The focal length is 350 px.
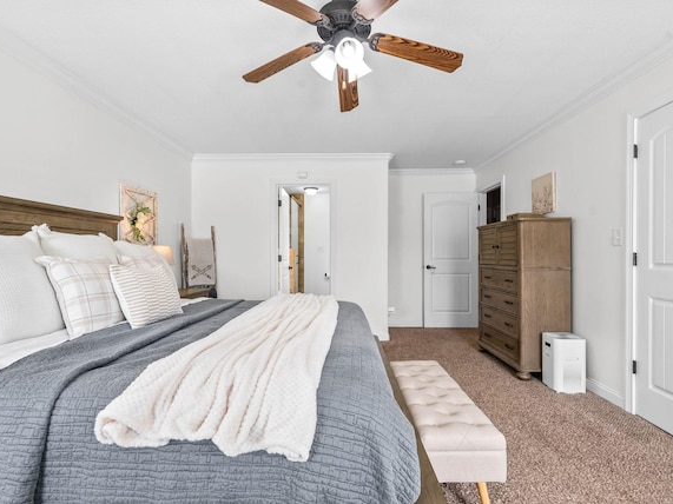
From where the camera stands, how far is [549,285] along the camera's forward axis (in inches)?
121

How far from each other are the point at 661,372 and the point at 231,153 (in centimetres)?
460

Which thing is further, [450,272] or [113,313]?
[450,272]

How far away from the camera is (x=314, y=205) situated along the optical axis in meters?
6.85

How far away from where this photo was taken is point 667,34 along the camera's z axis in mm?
2005

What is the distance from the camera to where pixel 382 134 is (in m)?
3.75

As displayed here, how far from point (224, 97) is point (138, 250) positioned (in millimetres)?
1404

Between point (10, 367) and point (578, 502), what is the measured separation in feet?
7.56

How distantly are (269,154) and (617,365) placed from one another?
4126 millimetres

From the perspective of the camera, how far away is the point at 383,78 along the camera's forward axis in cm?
258

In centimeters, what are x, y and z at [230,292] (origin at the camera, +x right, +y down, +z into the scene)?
(-140, 54, 463)

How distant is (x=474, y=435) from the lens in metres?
1.41

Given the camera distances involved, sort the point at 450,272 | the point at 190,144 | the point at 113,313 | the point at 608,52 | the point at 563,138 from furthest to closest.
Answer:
the point at 450,272, the point at 190,144, the point at 563,138, the point at 608,52, the point at 113,313

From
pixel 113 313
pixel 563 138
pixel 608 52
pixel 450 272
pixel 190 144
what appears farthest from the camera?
pixel 450 272

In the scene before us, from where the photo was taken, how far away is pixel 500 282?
3488 mm

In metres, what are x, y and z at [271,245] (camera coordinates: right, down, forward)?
(-0.85, -0.09, 4.60)

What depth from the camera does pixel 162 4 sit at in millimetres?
1811

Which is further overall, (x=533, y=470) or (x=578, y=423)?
(x=578, y=423)

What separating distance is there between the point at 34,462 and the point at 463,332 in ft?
15.7

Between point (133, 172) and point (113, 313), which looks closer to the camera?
point (113, 313)

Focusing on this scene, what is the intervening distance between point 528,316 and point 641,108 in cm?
175

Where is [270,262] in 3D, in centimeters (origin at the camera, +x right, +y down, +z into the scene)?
(-86, 13, 459)

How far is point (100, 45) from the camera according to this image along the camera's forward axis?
7.17 feet
